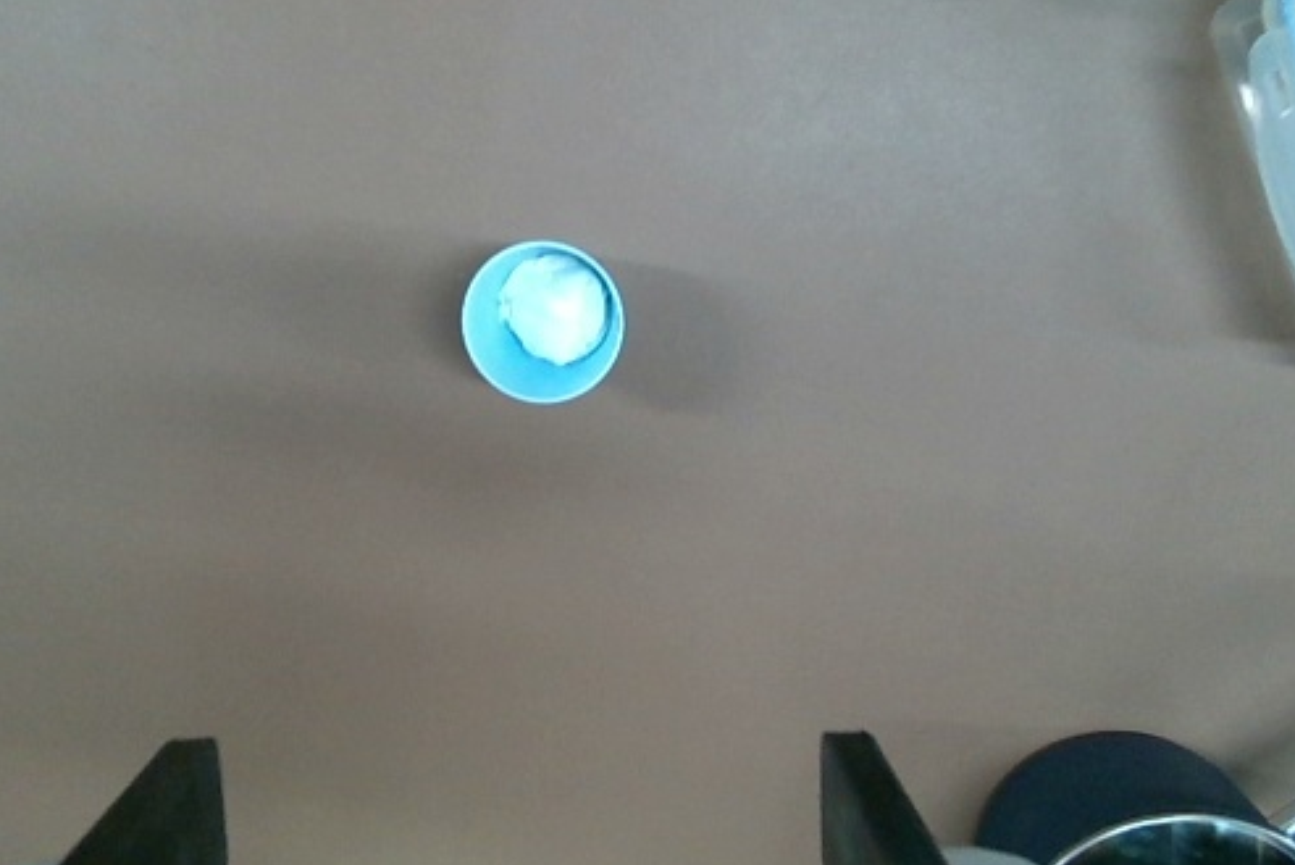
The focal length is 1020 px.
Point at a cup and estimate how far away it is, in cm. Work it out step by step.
Position in the image: (542, 306)
Edges: (463, 323), (623, 323)
Apparent size = 623 − 463 = 160 px
Actual size ≈ 8.6 cm
Depth = focal length × actual size ÷ apparent size = 1020 × 8.6 ÷ 160 = 54.8 cm
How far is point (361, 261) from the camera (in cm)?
57.4
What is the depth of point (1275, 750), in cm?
58.1
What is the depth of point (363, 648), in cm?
62.0
